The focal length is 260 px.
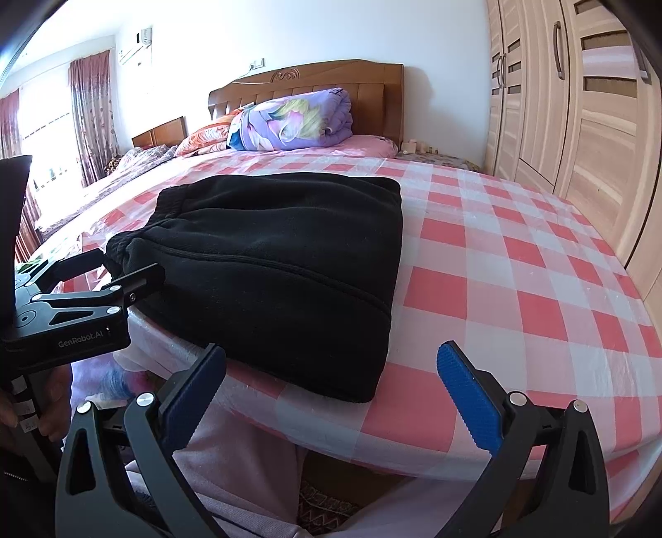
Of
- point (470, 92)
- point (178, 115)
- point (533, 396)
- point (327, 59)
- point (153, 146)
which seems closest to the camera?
point (533, 396)

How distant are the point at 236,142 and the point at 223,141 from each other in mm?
231

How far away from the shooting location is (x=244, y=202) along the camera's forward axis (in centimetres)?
25.5

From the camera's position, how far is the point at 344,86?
140.2 centimetres

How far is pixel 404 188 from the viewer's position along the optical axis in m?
0.407

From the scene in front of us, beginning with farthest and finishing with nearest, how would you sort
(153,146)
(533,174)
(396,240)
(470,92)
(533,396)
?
(153,146)
(470,92)
(533,174)
(396,240)
(533,396)

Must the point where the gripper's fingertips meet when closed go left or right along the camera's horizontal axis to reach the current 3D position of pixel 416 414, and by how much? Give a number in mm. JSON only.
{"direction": "right", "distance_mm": 51}

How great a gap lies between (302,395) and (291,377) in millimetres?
25

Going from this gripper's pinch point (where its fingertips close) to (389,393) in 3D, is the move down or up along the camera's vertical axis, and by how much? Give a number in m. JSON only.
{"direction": "down", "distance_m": 0.039}

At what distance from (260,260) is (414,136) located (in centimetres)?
183.4

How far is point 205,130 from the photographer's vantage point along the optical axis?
146.3 centimetres

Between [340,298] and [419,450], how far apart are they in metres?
0.105

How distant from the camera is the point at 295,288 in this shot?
14.5 centimetres

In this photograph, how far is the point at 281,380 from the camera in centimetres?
16.2

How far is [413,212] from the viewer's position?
13.23 inches

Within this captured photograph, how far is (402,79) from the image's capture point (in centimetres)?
128.3

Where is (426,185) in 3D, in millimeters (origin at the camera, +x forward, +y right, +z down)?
(422, 171, -164)

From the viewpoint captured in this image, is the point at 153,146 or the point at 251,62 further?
the point at 153,146

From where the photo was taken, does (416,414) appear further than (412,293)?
No

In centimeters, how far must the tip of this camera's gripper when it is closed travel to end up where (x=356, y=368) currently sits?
1.8

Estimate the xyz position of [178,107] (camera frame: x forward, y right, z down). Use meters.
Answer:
(2.070, -1.772, -1.940)

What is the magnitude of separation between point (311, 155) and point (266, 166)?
12.5cm

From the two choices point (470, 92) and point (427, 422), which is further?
point (470, 92)

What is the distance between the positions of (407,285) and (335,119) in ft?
4.302

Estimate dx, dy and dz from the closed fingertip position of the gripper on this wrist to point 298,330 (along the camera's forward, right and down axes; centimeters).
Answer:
(0.7, -1.9, -0.7)

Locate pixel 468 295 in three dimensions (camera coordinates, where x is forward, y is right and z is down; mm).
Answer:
(210, 125, 18)

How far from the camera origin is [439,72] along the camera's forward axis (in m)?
1.197
